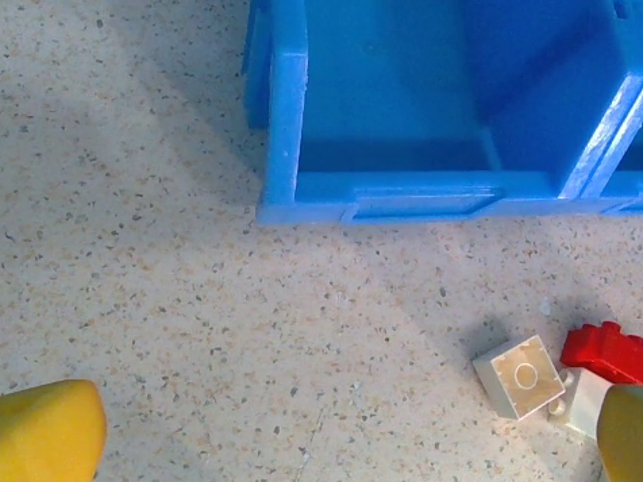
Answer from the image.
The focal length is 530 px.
Q: I want to know the distance between the gripper fingertips and the white lego at (518, 371).
A: 19.4cm
Q: Is the fingertip distance to the red lego at (619, 358) shorter than 40cm?
A: yes
